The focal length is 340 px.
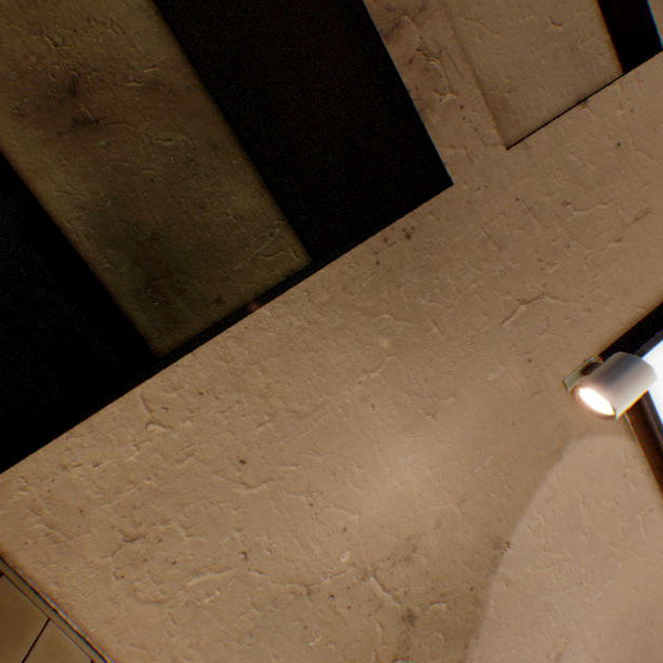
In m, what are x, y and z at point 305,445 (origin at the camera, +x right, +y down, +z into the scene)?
(-0.16, 0.70, 2.14)

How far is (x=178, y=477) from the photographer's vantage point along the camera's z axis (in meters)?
1.96

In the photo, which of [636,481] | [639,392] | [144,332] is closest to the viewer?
[639,392]

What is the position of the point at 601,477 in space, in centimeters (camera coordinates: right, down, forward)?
(218, 118, 280)

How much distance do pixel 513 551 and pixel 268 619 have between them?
1.84m

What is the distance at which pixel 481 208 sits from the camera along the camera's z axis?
2.32m

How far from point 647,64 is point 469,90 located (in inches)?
62.3

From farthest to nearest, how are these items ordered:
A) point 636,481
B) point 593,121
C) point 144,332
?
point 144,332 > point 636,481 > point 593,121

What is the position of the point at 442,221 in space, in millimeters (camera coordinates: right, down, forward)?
(731, -727, 2252)

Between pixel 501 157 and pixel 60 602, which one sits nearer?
pixel 60 602

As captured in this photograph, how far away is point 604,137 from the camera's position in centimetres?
253

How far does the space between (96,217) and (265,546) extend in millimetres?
5824

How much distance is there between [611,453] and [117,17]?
28.5ft

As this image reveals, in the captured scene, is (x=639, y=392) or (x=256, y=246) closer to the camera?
(x=639, y=392)

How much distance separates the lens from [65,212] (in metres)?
5.45

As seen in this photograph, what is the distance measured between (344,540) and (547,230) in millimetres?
2567

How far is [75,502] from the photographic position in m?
1.83

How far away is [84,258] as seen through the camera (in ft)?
18.3

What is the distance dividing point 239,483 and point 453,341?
1646 mm

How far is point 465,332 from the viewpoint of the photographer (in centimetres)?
237

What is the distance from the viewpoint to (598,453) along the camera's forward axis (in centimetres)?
277

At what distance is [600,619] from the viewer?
2.93 metres

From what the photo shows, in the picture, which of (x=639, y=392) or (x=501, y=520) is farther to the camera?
(x=501, y=520)
